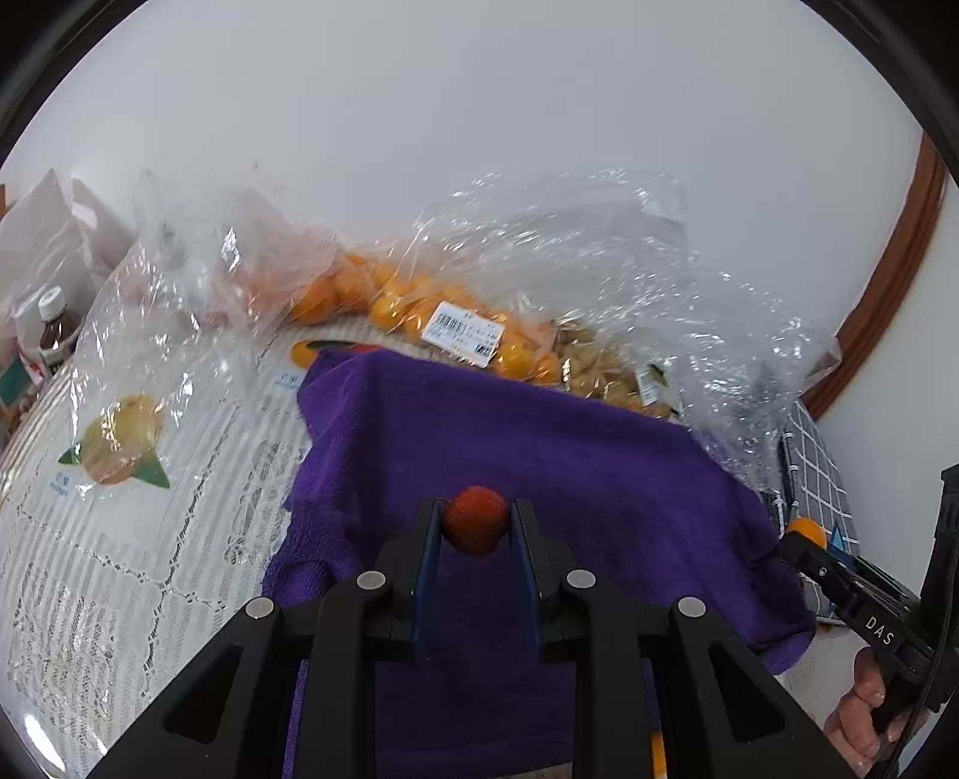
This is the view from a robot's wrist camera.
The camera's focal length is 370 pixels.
Measured point to point, the small red fruit located at (476, 519) and the purple towel located at (540, 456) are 0.139 m apart.
Edge to edge, the small red fruit spans 0.021 m.
Seen from the camera, the small red fruit lies at a depth of 0.113 m.
